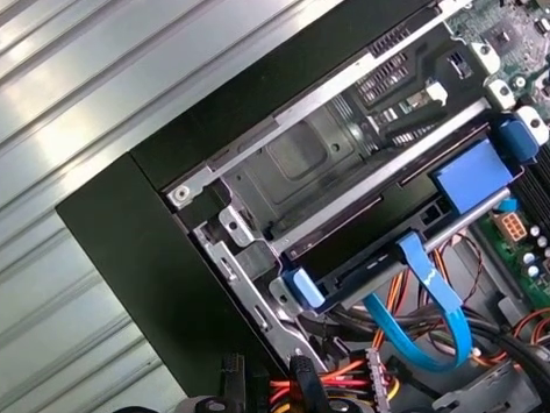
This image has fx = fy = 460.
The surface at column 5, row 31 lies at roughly 327 mm from the camera.
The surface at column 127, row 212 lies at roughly 168 mm from the camera.
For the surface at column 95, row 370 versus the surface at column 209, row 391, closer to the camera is the surface at column 209, row 391.
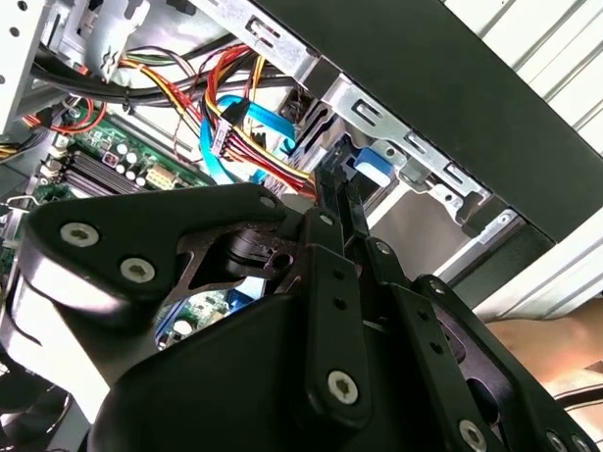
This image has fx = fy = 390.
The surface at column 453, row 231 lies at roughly 199 mm from the camera.
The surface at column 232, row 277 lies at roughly 117 mm from the camera.
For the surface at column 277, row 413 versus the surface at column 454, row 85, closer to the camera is the surface at column 277, row 413.
